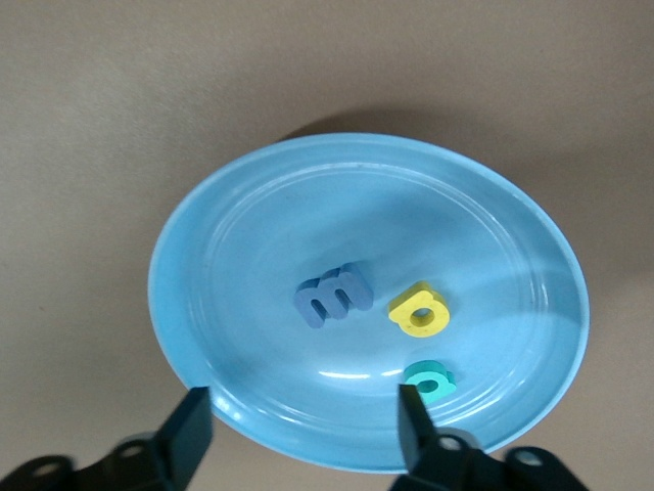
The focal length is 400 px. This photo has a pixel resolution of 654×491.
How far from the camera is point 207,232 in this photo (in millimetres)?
178

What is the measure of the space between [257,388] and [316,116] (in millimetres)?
155

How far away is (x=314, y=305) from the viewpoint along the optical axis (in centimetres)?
19.4

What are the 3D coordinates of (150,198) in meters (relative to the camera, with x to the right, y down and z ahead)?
(-0.085, -0.024, 0.187)

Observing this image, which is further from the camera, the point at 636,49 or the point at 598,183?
the point at 598,183

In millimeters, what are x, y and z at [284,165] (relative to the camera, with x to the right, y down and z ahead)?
(-18, -33, 157)

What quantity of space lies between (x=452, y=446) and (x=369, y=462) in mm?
144

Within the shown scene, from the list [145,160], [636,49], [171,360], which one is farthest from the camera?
[171,360]

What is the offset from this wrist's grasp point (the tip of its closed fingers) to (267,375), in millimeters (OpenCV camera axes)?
(-26, 10, 62)

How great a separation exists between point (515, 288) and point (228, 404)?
0.539 ft

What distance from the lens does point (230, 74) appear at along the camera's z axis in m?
0.153

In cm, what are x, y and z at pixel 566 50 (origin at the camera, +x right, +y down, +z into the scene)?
(8.1, -6.8, 13.5)

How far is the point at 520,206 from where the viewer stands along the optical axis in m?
0.142

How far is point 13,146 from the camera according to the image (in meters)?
0.183

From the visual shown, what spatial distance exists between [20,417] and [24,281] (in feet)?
0.480

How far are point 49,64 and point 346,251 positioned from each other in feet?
0.479

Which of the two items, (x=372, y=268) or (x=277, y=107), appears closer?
(x=277, y=107)

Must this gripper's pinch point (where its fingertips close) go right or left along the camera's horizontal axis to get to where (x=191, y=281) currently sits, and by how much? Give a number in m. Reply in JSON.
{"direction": "left", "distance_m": 0.057}

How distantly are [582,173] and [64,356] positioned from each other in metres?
0.308

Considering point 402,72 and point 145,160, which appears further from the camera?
point 145,160

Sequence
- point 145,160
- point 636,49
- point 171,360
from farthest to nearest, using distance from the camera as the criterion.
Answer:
point 171,360
point 145,160
point 636,49

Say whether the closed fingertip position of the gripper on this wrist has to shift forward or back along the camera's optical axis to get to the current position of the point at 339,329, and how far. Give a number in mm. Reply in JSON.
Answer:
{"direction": "forward", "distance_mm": 41}

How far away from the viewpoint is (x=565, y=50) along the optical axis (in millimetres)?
135

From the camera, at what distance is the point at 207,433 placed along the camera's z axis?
15.4cm

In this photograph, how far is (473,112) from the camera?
148 mm

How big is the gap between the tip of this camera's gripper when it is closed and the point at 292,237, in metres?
0.070

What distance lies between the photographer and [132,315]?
0.229 m
